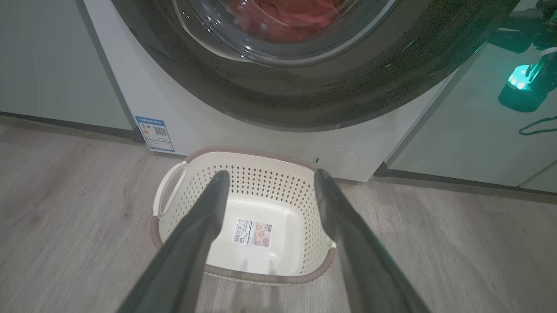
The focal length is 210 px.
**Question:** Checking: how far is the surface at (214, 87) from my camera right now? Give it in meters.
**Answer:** 0.380 meters

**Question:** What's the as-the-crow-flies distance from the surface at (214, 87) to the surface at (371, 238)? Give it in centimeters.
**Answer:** 38.1 centimeters

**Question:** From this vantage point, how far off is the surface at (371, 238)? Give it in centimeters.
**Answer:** 6.6 centimeters

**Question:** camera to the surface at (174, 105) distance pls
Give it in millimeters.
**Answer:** 465 millimeters

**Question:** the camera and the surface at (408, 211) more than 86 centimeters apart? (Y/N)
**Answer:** N

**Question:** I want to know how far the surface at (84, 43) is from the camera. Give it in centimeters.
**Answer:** 38.7 centimeters

